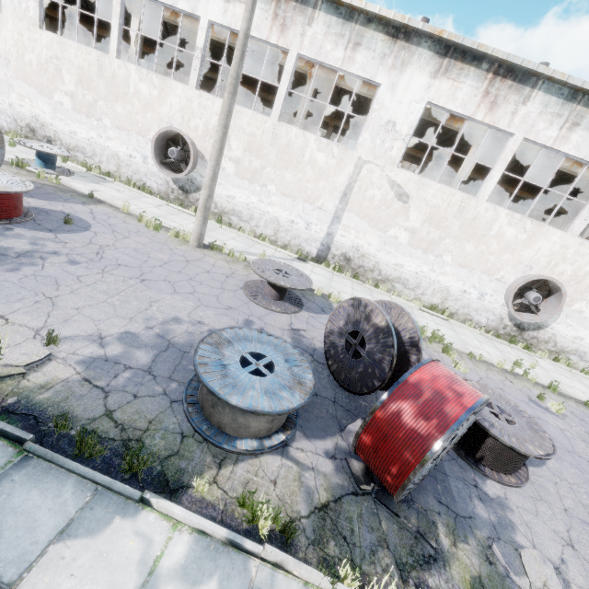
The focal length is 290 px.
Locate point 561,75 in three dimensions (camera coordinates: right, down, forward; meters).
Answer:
(9.63, -7.91, 10.61)

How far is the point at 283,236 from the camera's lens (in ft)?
49.1

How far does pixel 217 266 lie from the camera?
1028 cm

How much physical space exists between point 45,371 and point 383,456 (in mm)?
5128

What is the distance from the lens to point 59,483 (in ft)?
10.8

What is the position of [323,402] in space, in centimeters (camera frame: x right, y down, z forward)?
(59, 221, 601)

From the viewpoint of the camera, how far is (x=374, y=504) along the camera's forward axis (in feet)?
14.5

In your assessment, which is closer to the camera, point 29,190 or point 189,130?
point 29,190

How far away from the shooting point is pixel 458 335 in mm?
12812

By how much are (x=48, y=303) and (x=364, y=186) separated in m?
12.3

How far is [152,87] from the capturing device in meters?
13.8

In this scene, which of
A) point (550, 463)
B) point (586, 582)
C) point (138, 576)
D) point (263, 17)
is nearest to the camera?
point (138, 576)

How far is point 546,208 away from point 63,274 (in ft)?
121

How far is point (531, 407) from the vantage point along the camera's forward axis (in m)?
9.12

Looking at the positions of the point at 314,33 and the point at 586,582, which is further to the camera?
the point at 314,33

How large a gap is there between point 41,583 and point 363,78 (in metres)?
15.9

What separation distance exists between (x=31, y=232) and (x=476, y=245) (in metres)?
16.3

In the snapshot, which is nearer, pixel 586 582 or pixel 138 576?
pixel 138 576

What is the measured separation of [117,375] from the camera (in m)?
4.86

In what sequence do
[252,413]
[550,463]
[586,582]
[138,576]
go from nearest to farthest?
[138,576] → [252,413] → [586,582] → [550,463]

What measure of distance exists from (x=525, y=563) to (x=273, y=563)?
3897mm

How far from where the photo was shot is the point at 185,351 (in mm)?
5930

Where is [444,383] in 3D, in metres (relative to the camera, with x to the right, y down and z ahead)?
(2.14, 1.26, 4.18)
